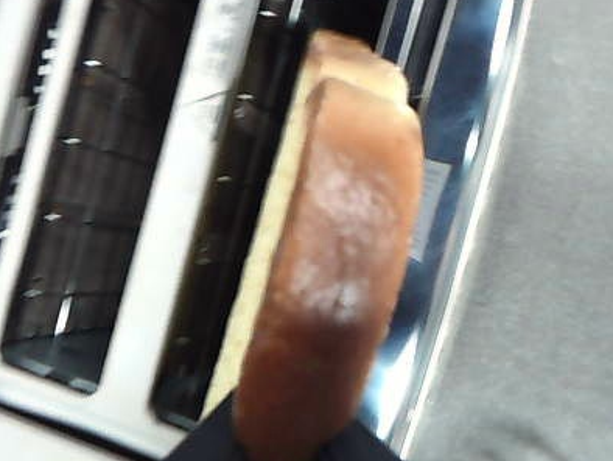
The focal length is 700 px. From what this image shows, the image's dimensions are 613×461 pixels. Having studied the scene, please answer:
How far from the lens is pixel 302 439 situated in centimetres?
9.7

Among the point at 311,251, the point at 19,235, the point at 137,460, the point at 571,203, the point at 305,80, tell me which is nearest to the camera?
the point at 311,251

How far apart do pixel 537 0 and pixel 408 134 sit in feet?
0.97

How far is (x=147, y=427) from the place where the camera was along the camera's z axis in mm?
196

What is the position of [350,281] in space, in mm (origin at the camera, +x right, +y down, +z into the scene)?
(5, 6, 87)

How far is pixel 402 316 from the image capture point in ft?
0.59

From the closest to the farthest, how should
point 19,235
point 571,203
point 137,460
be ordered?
point 137,460 → point 19,235 → point 571,203

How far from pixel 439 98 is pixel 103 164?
0.402 feet

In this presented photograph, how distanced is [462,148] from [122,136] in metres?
0.13

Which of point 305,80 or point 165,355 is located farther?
point 165,355

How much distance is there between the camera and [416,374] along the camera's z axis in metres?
0.18

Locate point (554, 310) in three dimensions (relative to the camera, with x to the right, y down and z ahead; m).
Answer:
(0.119, 0.039, 0.343)

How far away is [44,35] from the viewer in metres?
0.22

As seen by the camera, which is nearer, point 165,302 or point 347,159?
point 347,159

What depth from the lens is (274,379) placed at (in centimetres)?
9.2

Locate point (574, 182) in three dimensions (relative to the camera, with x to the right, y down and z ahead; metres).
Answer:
(0.128, -0.023, 0.345)

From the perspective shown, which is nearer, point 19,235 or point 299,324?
point 299,324

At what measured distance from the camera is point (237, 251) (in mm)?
230

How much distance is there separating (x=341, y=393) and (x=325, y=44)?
0.196 ft

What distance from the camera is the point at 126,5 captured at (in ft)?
0.78

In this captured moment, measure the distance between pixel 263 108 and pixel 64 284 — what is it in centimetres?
9.0

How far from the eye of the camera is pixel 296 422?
0.10 m

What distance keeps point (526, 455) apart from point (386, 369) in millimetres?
196
